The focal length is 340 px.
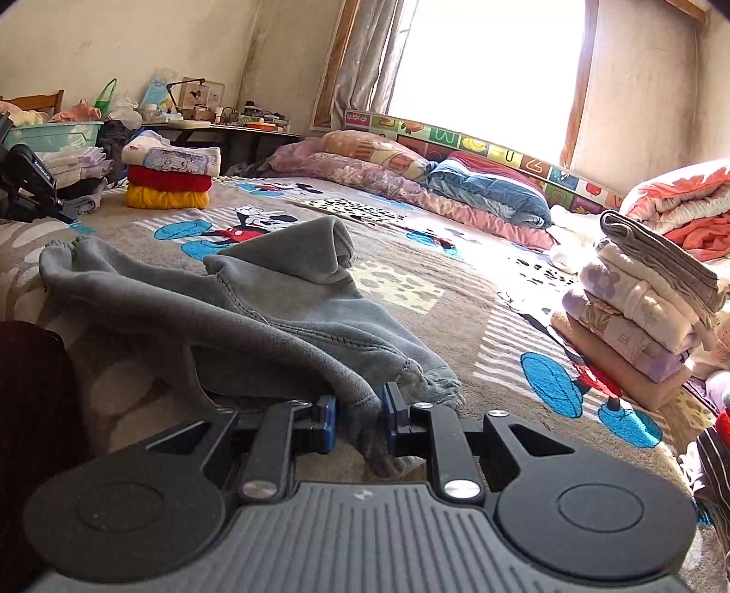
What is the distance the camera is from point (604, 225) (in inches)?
17.31

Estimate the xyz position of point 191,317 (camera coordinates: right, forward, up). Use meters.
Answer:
(-0.079, 0.143, -0.009)

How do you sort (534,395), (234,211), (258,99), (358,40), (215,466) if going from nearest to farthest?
1. (215,466)
2. (534,395)
3. (234,211)
4. (358,40)
5. (258,99)

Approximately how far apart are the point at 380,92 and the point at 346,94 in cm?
18.9

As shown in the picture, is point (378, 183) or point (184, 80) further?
point (184, 80)

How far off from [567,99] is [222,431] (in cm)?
197.9

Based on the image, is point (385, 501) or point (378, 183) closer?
point (385, 501)

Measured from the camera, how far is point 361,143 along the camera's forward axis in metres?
1.51

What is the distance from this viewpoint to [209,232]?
52.9cm

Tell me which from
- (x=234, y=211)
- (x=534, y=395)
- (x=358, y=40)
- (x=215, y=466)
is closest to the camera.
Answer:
(x=215, y=466)

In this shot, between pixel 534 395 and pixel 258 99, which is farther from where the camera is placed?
pixel 258 99

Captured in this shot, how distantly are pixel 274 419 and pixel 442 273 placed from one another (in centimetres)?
54.1

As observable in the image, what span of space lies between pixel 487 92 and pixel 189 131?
148.7 centimetres

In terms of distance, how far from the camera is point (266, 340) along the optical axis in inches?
5.62

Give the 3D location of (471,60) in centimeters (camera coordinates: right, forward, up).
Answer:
(57.0, 147.6, 127.2)

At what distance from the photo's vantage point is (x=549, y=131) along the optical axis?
1450mm

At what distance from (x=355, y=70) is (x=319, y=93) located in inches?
12.08

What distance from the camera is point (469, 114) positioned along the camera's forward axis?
1590 millimetres

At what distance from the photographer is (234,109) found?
6.702ft

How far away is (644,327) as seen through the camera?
34.9 centimetres

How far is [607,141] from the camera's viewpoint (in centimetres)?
131.6

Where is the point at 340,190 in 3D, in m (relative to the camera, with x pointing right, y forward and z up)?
(-0.095, 1.317, 0.416)

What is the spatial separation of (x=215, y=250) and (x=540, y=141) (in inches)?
66.53
